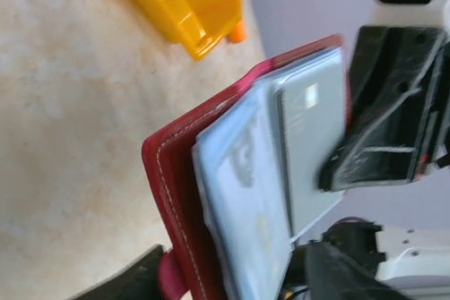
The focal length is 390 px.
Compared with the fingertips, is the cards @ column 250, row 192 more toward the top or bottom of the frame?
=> Top.
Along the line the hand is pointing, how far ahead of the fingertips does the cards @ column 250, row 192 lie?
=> Approximately 0.023 metres.
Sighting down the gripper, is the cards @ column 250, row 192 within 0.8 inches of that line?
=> Yes.
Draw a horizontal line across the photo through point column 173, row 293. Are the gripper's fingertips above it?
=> Yes.
